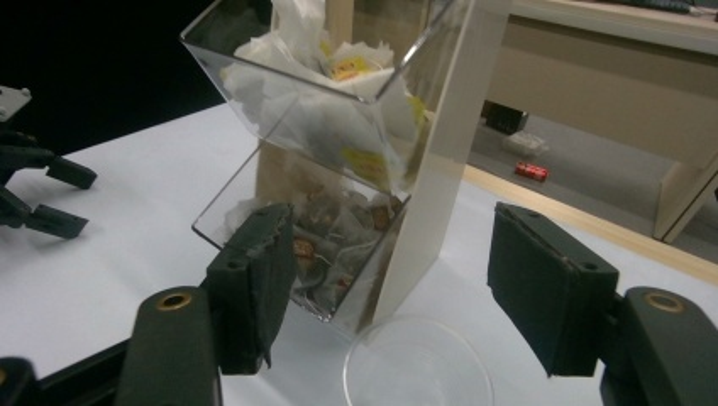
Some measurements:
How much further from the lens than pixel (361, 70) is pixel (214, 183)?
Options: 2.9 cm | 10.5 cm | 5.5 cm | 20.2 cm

20.2 cm

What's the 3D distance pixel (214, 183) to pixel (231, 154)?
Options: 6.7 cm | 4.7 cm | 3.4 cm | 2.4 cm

6.7 cm

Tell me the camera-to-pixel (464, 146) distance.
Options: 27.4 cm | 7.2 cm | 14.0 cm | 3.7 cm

27.4 cm

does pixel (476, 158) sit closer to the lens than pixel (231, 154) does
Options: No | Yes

No

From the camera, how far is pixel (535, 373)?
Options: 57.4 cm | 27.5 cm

27.5 cm

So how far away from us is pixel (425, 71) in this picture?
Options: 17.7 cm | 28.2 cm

17.7 cm

